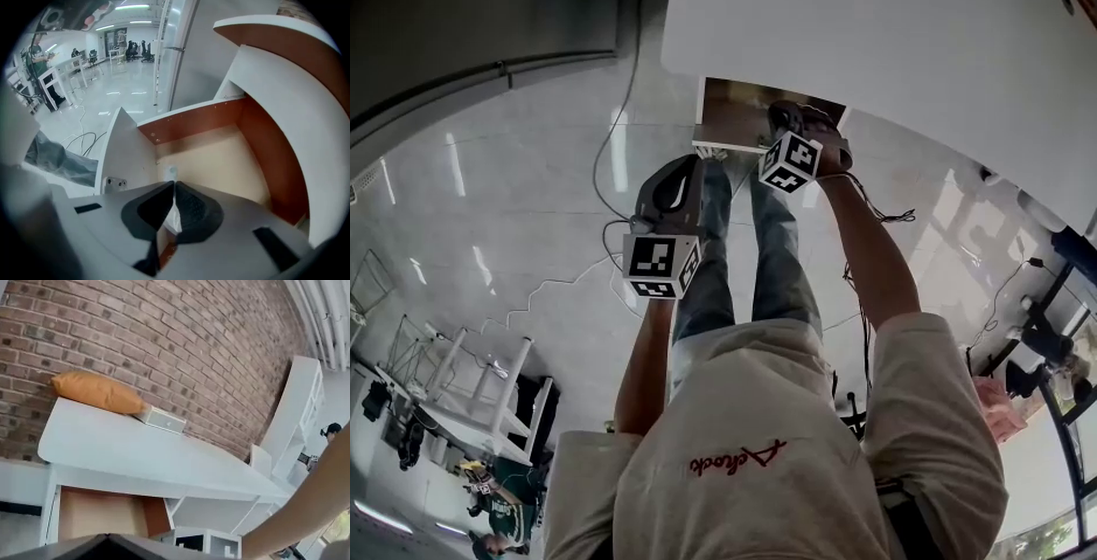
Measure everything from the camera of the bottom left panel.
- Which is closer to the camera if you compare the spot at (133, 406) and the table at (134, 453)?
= table at (134, 453)
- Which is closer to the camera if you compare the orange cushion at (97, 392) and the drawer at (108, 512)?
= drawer
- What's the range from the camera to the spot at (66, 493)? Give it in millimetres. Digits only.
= 316
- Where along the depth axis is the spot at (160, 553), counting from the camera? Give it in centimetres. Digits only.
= 6.8
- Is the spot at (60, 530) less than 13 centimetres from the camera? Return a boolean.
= false
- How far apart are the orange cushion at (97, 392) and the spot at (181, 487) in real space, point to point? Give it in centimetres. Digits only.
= 44.1
